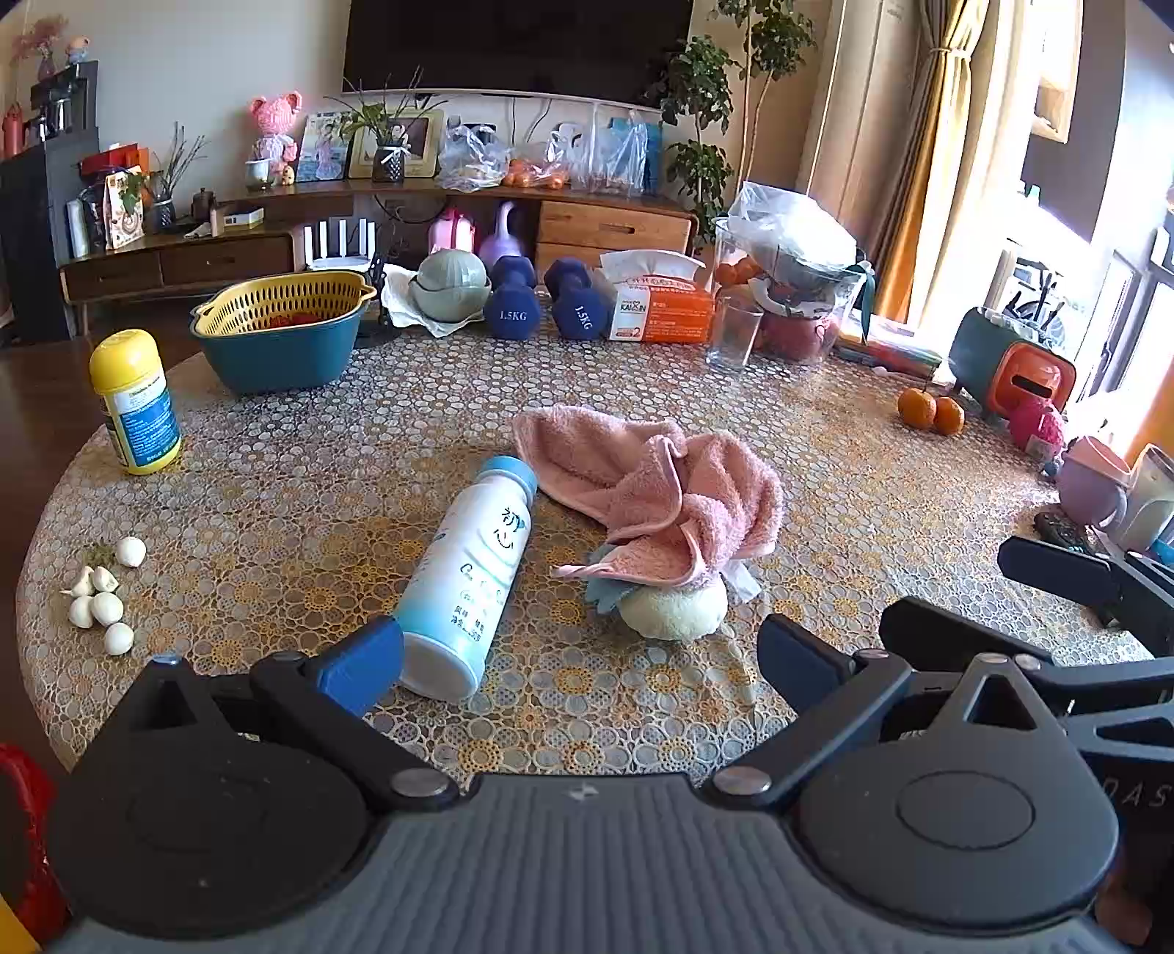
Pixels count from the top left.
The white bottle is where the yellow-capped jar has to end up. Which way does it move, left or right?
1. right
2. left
1
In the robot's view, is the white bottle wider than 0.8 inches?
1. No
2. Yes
2
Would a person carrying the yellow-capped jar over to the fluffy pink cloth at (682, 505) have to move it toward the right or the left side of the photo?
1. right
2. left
1
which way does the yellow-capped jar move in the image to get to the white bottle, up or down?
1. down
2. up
1
